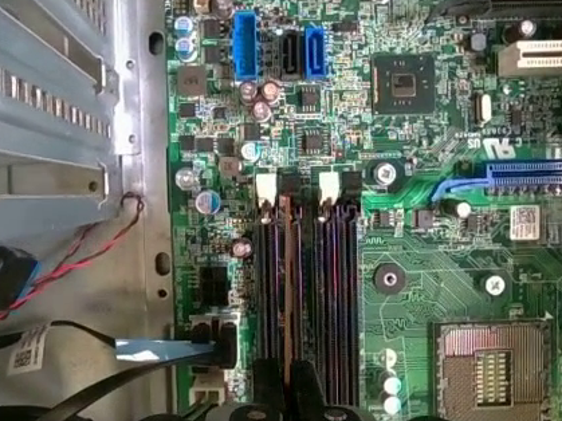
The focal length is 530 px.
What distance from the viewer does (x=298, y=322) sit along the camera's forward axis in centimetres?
19.0

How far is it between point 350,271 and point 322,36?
83 millimetres

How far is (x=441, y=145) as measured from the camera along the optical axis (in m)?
0.20

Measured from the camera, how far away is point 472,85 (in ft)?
0.66

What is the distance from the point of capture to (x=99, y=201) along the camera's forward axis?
0.17m

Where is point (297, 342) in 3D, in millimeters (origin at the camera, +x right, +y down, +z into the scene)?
(6, 47, 191)

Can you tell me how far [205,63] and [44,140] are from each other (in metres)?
0.08

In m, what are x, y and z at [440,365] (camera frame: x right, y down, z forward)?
(0.059, 0.058, 0.200)

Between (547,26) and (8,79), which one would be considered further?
(547,26)

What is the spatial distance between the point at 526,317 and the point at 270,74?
132 mm

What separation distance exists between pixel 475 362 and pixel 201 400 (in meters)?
0.10

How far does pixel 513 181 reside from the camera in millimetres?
193

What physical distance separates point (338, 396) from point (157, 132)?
11.8cm

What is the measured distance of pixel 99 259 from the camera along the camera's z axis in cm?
20.1

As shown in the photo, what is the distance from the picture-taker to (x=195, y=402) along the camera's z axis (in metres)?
0.18

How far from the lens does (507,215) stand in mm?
203

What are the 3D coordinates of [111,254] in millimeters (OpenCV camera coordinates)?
(-66, 17, 202)

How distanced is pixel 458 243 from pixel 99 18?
0.495 feet

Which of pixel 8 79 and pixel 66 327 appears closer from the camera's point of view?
pixel 8 79

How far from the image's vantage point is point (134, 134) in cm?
20.1

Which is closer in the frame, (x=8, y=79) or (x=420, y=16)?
(x=8, y=79)
